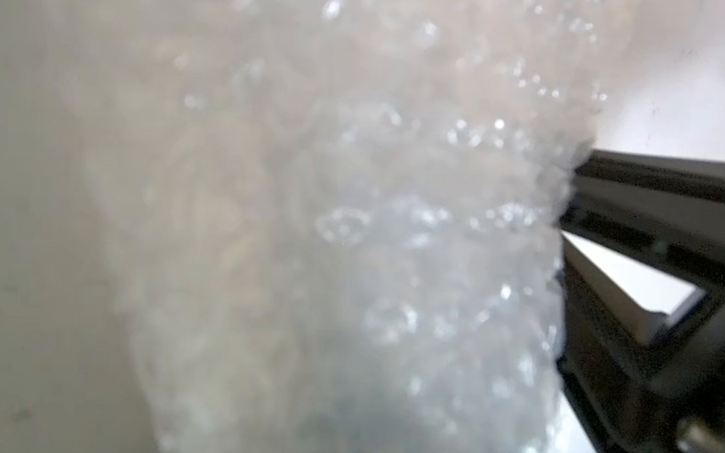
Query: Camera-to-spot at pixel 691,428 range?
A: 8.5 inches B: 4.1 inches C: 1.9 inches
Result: B
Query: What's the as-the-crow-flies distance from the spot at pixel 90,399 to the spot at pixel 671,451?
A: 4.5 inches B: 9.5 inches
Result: A
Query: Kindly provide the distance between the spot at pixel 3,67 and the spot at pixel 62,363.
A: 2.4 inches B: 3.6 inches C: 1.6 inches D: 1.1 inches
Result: C
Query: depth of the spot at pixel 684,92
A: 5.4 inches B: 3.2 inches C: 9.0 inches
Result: C
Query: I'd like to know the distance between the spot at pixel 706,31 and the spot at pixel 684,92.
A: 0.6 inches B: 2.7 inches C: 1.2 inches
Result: C
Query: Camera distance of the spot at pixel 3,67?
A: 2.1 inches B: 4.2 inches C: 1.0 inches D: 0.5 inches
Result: A
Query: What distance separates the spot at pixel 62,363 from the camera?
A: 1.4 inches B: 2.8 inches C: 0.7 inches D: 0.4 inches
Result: B
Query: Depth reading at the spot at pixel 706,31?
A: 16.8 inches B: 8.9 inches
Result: B
